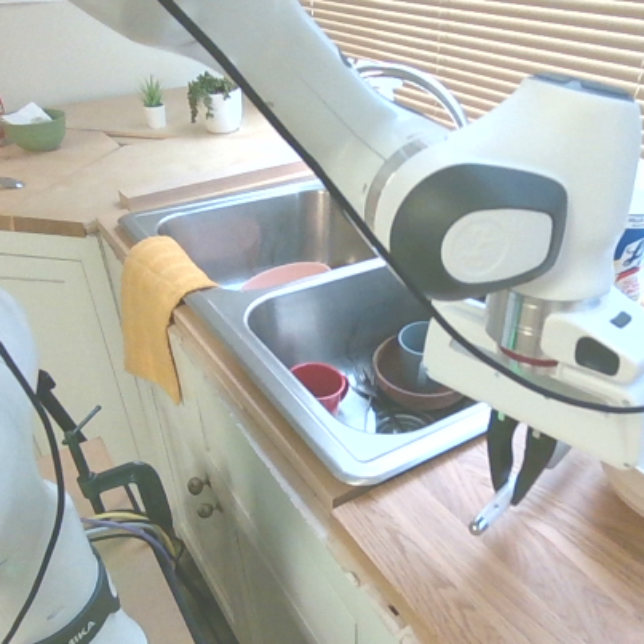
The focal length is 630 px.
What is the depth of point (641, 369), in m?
0.41
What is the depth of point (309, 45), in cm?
38.7
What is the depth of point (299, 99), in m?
0.40
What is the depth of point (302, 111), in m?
0.41
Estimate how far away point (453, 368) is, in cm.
53.9
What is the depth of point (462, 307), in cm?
51.0
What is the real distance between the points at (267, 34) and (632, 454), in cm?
36.3
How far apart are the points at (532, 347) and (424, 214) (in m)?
0.14
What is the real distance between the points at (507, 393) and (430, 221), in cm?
20.1
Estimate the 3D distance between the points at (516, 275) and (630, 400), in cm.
12.5
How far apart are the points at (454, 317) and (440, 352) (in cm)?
4.0
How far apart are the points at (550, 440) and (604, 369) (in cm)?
10.3
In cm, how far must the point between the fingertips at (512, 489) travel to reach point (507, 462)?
3.3
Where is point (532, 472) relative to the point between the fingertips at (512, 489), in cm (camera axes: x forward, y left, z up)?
-4.2, -0.8, 2.2
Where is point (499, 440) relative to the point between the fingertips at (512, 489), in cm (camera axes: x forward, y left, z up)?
-3.0, 1.8, 4.8
